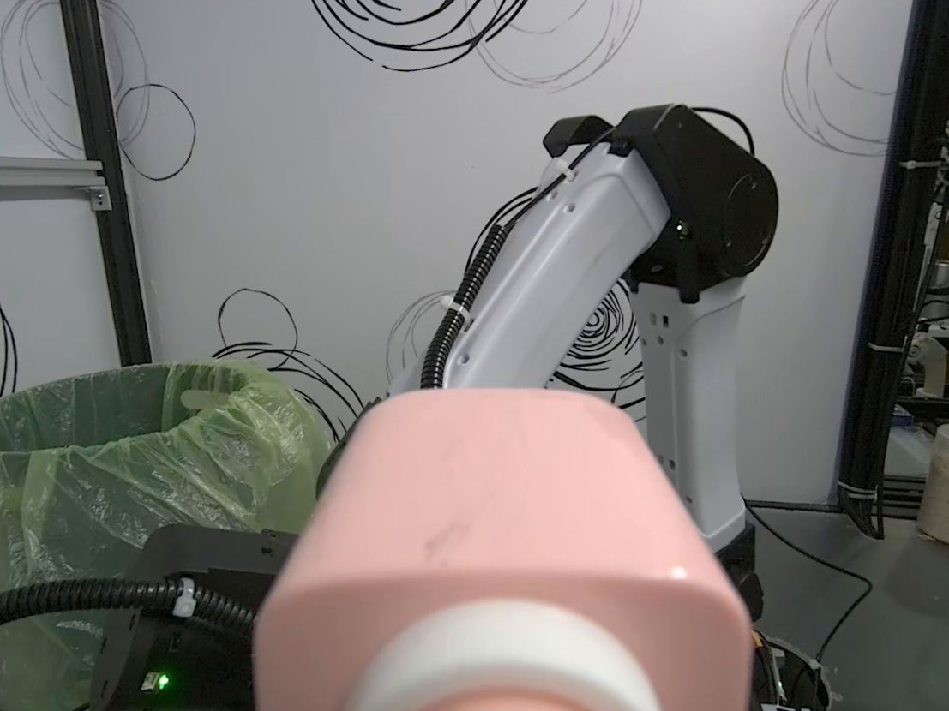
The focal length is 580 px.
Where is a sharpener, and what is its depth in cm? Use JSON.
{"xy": [504, 555], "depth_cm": 6.6}
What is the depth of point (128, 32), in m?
0.763
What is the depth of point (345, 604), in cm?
6.4
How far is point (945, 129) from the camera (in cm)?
62.4
